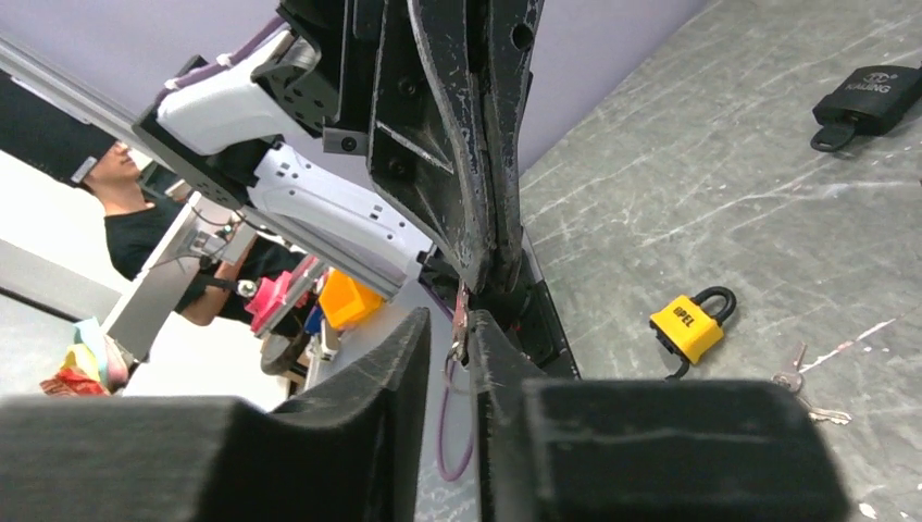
**Question:** Copying the photo's arrangement of the yellow padlock @ column 689, row 328 and the black padlock @ column 866, row 106 onto a shelf, which side would the yellow padlock @ column 689, row 328 occupy, right or left?
**Answer:** left

**Question:** To tow the yellow padlock @ column 689, row 328 over to the black padlock @ column 866, row 106, which way should the robot drag it, left or right?
**Answer:** right

**Question:** Reading the photo as a north-up map, which of the yellow padlock @ column 689, row 328 or the black padlock @ column 866, row 106 would you reach first when walking in from its northern edge?
**Answer:** the black padlock

